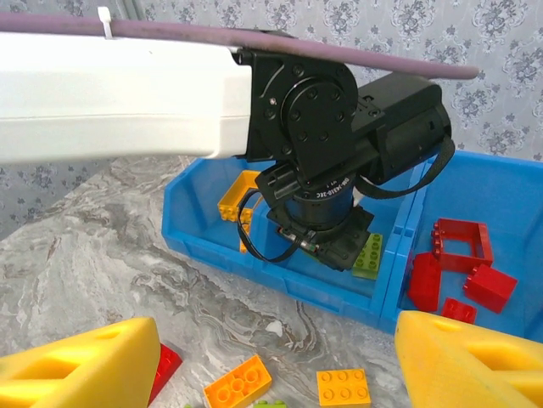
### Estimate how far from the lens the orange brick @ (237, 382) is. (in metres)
0.335

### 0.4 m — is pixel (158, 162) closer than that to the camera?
Nope.

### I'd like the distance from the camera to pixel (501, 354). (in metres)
0.071

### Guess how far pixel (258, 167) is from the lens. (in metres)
0.598

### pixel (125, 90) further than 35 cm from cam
Nope.

